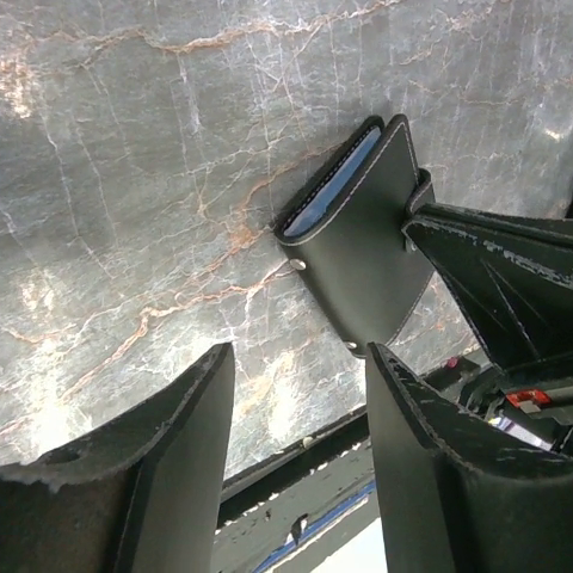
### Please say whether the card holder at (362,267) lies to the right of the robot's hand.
yes

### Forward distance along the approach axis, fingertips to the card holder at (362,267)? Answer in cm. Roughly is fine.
Along where the gripper points, the separation between its tips and the card holder at (362,267) is 8 centimetres.

